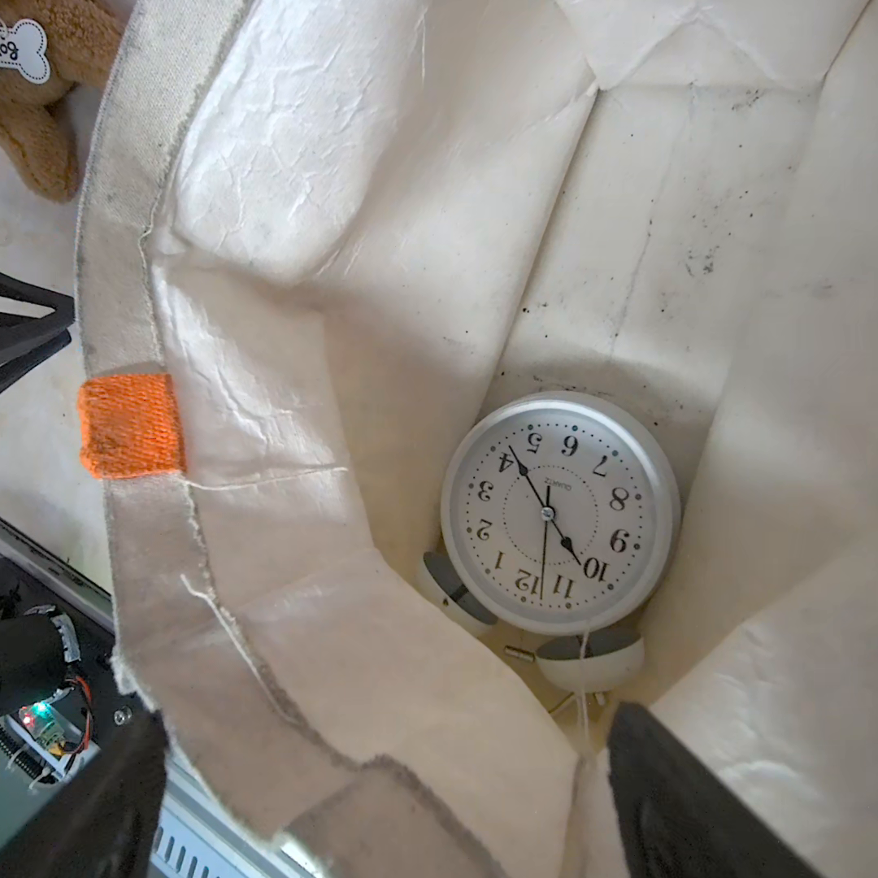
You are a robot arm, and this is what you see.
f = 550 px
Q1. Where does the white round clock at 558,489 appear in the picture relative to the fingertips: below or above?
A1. In the picture, the white round clock at 558,489 is above the fingertips.

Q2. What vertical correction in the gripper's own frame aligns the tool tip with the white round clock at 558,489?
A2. The up/down offset of the white round clock at 558,489 from the tool axis, in the gripper frame, is 5cm down.

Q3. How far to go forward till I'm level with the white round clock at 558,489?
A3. The gripper's remaining advance to be level with the white round clock at 558,489 is 16cm.

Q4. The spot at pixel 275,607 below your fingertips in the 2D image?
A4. No.

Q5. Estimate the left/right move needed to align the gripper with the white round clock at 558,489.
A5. The sideways correction needed to align the end effector with the white round clock at 558,489 is 8cm right.

